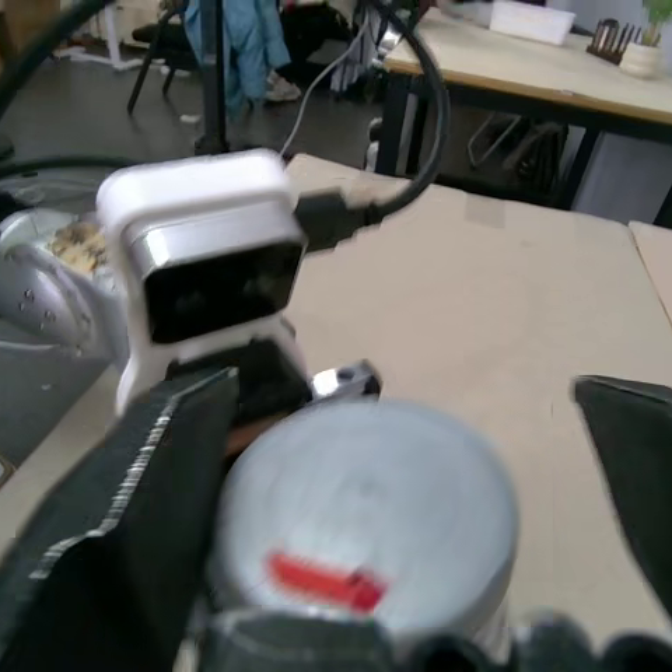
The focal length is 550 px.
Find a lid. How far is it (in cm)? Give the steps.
Pixel: (367, 506)
Endpoints: (222, 488), (516, 547)
Span in pixels = sqrt((516 - 222)^2 + (547 - 488)^2) = 300 px
True span: about 4.6 cm
Depth = focal length * true span / span in pixels = 550 * 4.6 / 300 = 8.4 cm
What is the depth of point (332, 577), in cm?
7.2
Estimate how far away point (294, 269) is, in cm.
14.5
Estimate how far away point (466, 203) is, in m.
0.62
